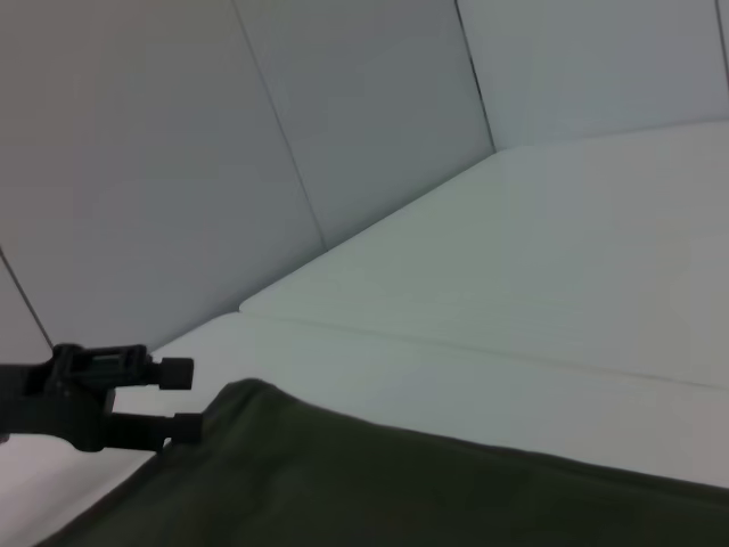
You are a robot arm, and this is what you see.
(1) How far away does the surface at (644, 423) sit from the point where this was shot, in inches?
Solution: 16.2
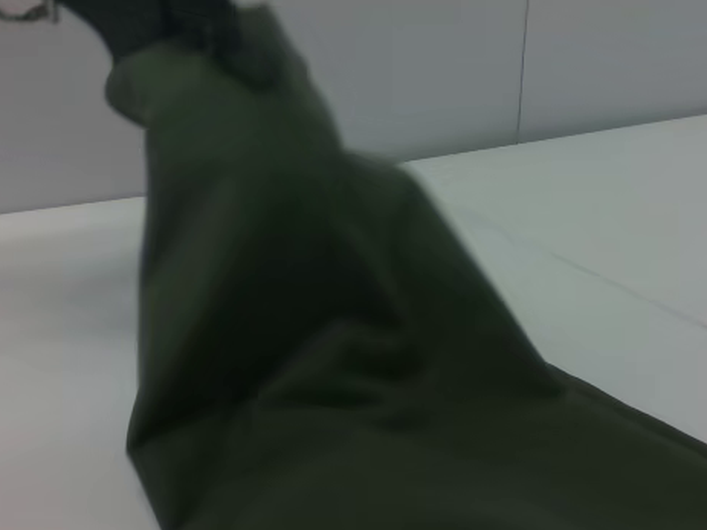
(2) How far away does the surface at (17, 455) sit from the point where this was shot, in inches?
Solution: 17.0
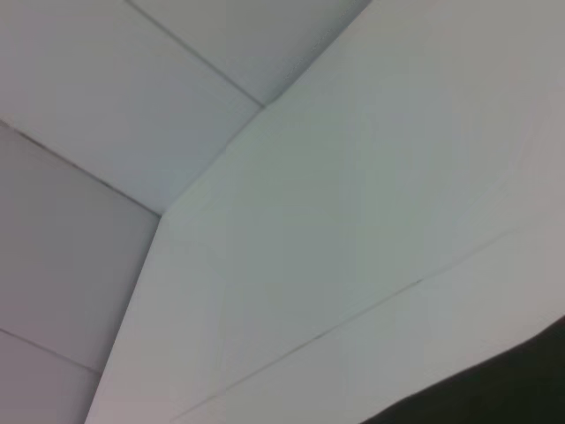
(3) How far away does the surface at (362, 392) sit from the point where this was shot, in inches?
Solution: 16.0
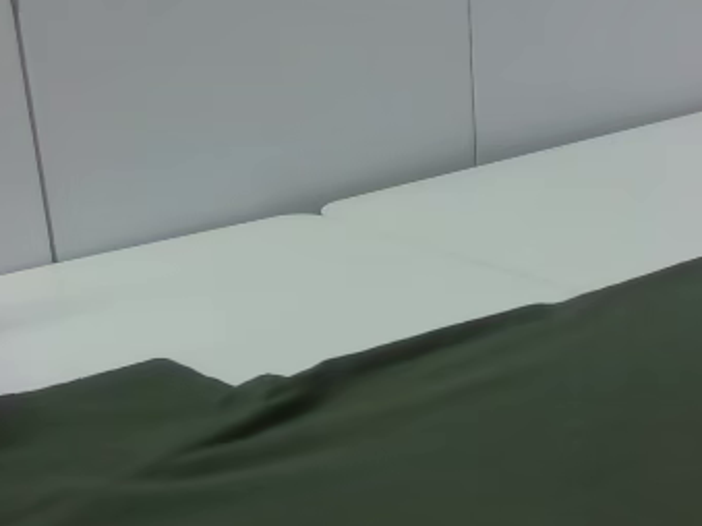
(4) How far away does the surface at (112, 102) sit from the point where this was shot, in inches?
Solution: 36.0
